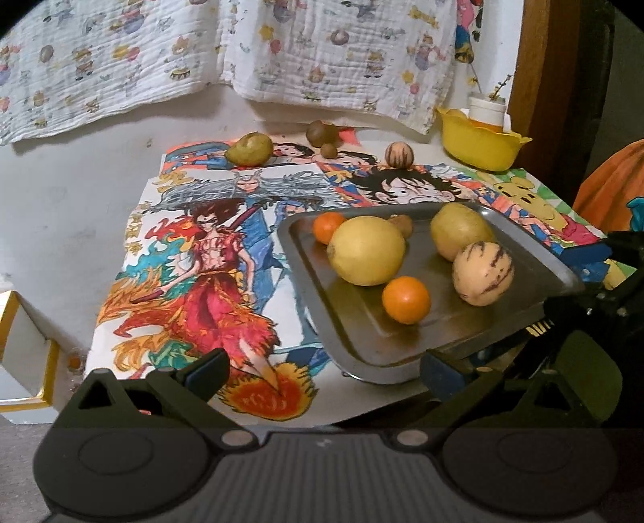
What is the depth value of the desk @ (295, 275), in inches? approx. 9.0 in
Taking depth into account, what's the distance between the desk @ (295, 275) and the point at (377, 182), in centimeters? approx. 25.8 cm
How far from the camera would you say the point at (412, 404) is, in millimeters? approx. 165 mm
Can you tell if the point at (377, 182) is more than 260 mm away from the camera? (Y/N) Y
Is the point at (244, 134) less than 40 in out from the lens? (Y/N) Y
